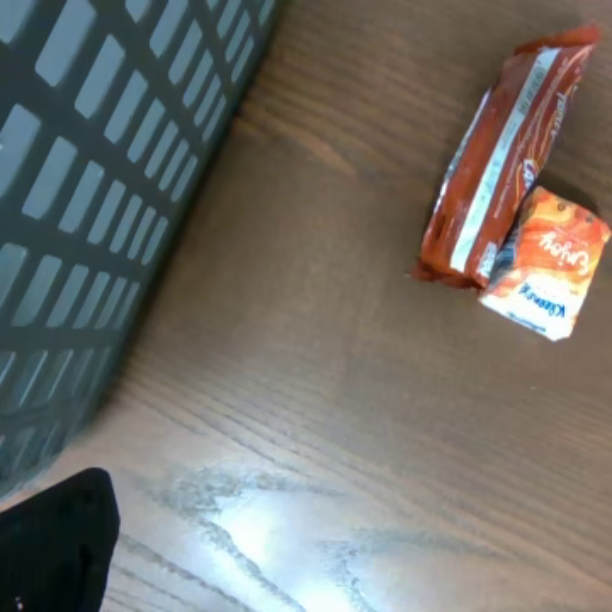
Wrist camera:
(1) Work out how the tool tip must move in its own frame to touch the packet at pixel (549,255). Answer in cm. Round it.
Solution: 9 right, 4 down, 22 forward
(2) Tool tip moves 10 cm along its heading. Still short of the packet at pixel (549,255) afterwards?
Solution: Yes
